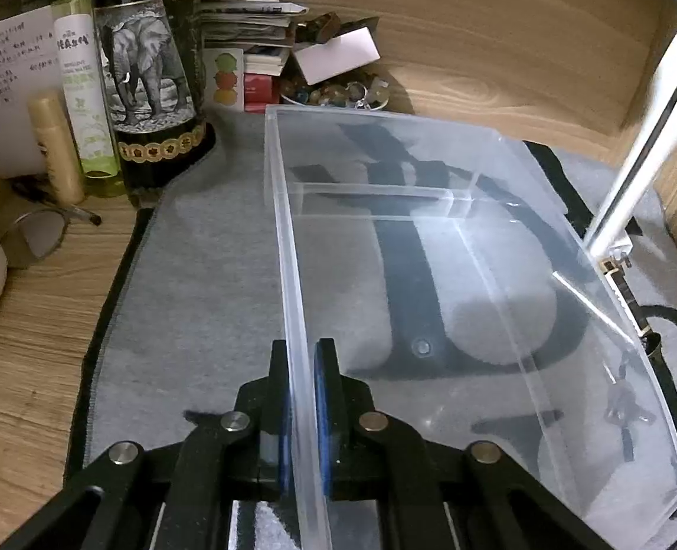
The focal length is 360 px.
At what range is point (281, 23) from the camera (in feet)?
0.725

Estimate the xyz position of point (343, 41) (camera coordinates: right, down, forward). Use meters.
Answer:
(0.009, -0.206, 0.273)

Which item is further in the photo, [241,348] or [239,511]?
[241,348]

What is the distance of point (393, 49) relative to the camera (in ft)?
1.127

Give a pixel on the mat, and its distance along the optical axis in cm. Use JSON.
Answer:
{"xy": [198, 291], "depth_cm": 20.0}

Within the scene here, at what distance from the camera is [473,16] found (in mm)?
313

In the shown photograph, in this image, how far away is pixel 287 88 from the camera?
294mm

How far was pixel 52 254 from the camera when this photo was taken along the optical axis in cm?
21.1

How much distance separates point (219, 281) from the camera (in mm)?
207

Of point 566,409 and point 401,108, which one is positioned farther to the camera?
point 401,108

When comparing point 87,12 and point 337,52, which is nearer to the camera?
point 87,12

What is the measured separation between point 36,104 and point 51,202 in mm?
96

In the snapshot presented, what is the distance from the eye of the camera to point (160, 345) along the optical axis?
174 mm

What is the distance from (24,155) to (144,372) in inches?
9.28

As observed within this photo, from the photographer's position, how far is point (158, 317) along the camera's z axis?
0.185 metres

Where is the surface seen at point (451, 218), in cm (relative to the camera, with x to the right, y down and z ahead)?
(8.9, -4.4, 27.3)

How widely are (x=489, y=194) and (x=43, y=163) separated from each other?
36.0 cm

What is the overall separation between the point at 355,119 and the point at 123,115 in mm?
149
